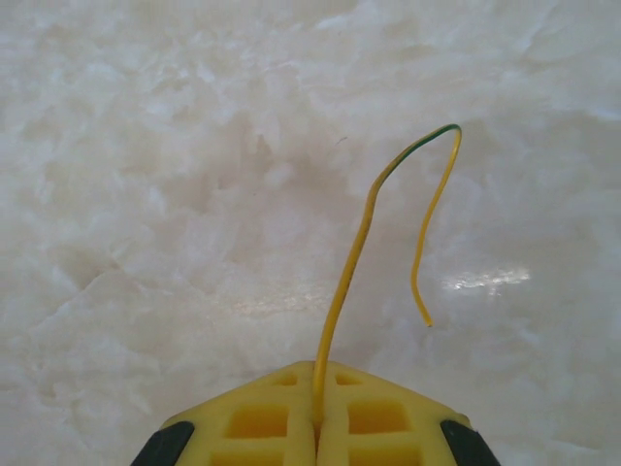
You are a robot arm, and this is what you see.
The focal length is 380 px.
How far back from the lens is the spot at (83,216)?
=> The camera is 9.8 inches from the spot at (83,216).
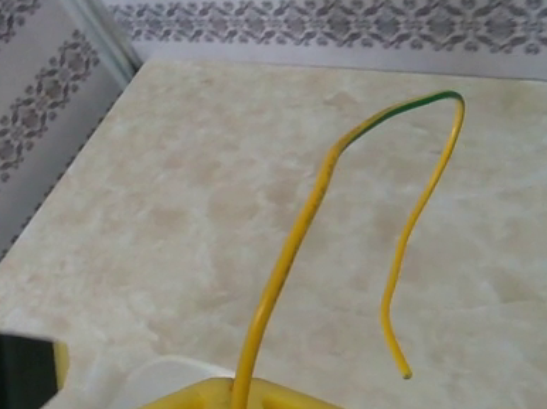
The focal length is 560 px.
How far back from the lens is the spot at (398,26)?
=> The camera is 25.1 inches from the spot at (398,26).
